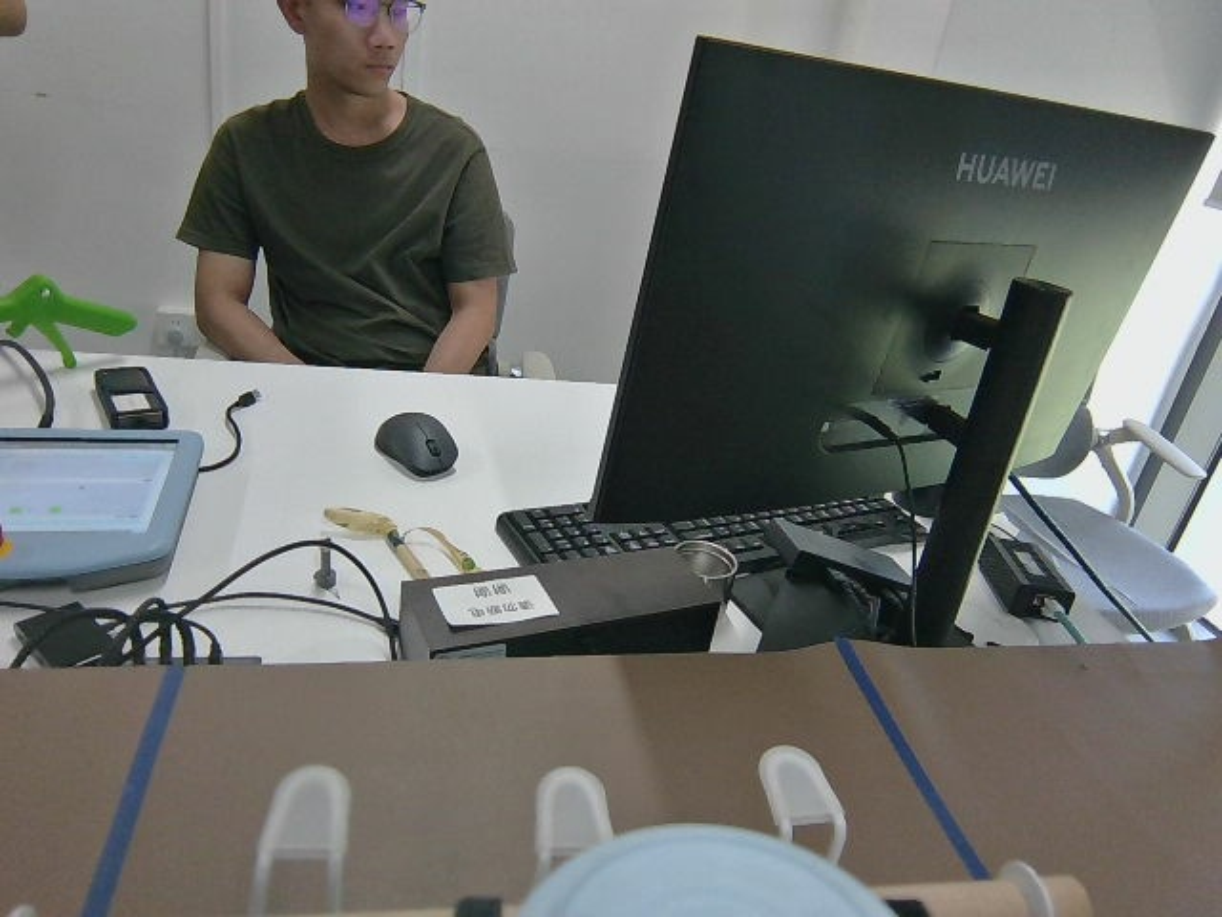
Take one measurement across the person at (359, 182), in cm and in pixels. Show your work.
Real size ≈ 47.2 cm
Edge pixels: (199, 173), (498, 191)
Size in pixels = √((498 − 199)² + (191 − 173)²) = 300 px
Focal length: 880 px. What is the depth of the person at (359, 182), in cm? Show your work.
Distance = focal length × real size ÷ size in pixels = 880 × 47.2 ÷ 300 = 138.5 cm
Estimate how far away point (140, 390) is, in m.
0.94
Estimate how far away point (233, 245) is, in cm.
141.5
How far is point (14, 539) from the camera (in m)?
0.67
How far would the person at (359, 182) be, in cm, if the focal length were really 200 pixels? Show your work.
Distance = focal length × real size ÷ size in pixels = 200 × 47.2 ÷ 300 = 31.5 cm
